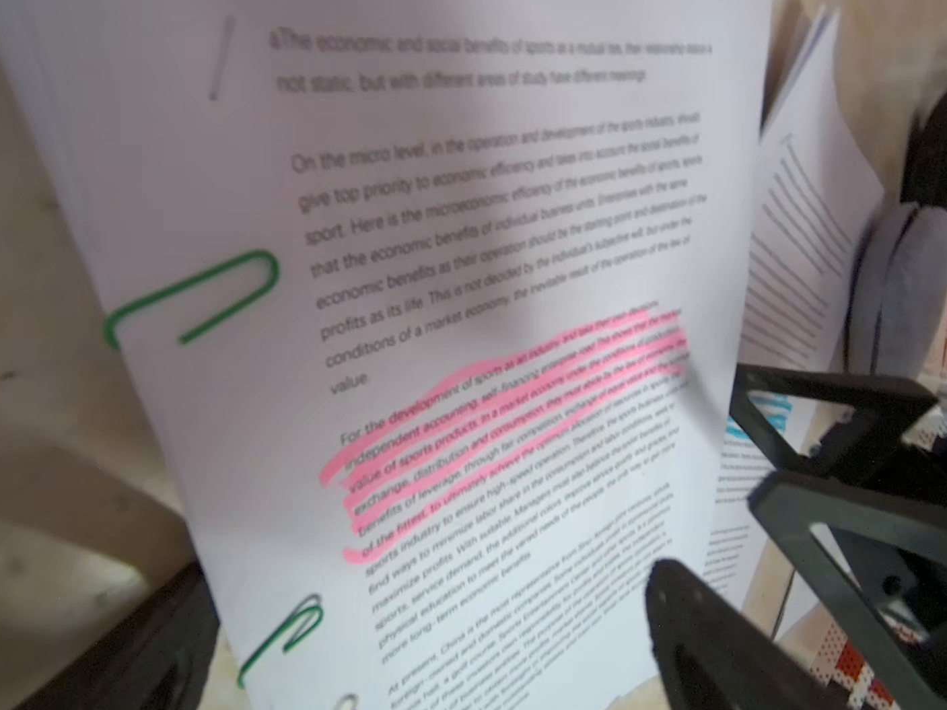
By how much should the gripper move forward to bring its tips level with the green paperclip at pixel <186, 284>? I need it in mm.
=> Looks like 15 mm.
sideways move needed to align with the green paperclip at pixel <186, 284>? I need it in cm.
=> It comes to 4.4 cm to the left.
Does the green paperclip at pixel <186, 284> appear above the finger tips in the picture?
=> Yes.
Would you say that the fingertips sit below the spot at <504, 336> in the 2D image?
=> Yes.
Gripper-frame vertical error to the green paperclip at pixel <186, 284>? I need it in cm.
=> It's 5.7 cm up in the gripper's frame.
